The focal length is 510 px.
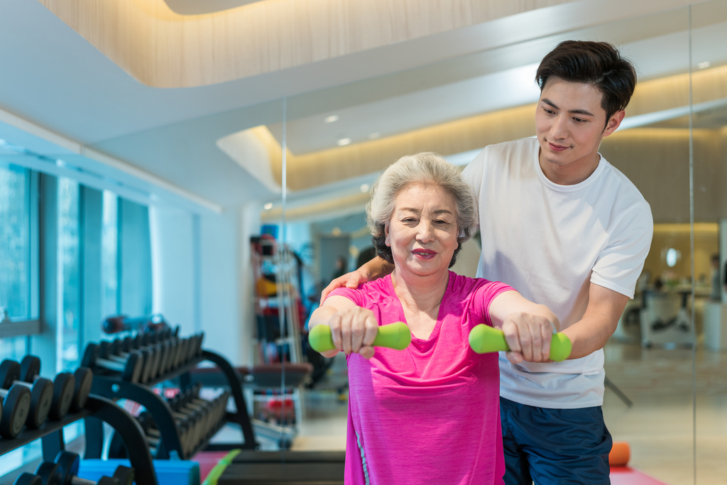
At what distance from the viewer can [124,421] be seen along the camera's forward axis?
2.32 metres

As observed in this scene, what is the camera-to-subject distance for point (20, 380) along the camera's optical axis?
2504 mm

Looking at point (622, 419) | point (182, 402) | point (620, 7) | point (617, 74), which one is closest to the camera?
point (617, 74)

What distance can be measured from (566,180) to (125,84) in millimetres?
2075

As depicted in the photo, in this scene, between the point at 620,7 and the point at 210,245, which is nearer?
the point at 620,7

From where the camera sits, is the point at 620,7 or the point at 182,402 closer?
the point at 620,7

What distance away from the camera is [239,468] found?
3.00 meters

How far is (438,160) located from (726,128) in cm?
181

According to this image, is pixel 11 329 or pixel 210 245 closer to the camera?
pixel 11 329

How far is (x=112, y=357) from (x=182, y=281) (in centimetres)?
190

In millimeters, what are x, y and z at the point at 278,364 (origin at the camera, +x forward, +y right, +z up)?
(3736, -621, -893)

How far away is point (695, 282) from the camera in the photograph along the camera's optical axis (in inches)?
96.9

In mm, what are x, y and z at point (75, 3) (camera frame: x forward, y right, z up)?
(1789, -1008, 838)

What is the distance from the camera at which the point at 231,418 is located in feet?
13.8

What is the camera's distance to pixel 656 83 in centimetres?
235

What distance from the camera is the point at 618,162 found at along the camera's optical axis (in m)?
2.40

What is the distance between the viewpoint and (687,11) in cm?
228

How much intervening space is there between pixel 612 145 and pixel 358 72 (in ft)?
4.27

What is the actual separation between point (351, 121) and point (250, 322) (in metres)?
2.11

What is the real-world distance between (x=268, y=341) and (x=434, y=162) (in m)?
2.84

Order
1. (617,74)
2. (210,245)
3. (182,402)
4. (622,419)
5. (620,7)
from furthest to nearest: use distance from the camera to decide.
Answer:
(210,245) → (182,402) → (622,419) → (620,7) → (617,74)

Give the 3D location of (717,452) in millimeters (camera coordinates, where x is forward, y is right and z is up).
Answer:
(2389, 1655, -983)

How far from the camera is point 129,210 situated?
536 centimetres
